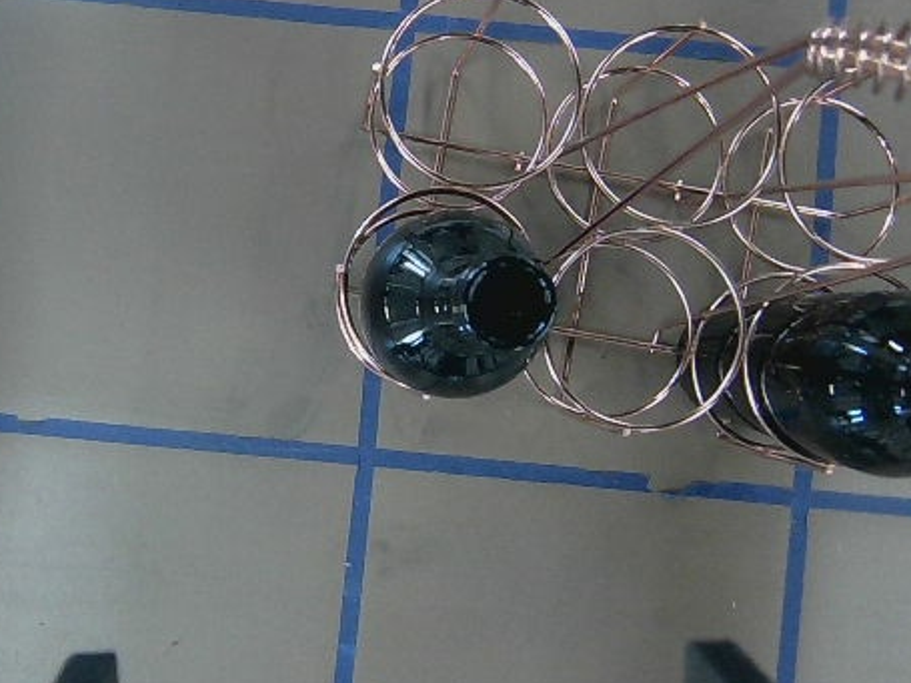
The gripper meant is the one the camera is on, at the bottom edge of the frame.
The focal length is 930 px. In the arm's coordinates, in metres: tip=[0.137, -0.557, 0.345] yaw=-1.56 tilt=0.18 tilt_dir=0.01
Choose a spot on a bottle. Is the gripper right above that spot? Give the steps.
Bottle: at (457, 295)
Going straight down, the gripper lands at: (352, 486)
Error right in the image ~ 0.025 m
Error up in the image ~ 0.075 m
Image right, in the arm's axes = (cos(yaw), sin(yaw)) = (cos(-1.56), sin(-1.56)) = (0.011, -1.000)
Image up, in the arm's axes = (-sin(yaw), cos(yaw)) = (1.000, 0.011)
Move = error right * image right + error up * image up = 0.025 * (0.011, -1.000) + 0.075 * (1.000, 0.011) = (0.075, -0.024) m
Goal = tip + move = (0.137, -0.557) + (0.075, -0.024) = (0.212, -0.581) m
Length of the move = sqrt(0.075**2 + (-0.024)**2) = 0.079 m
Lined up (within 0.02 m)? 0.079 >= 0.02, so no
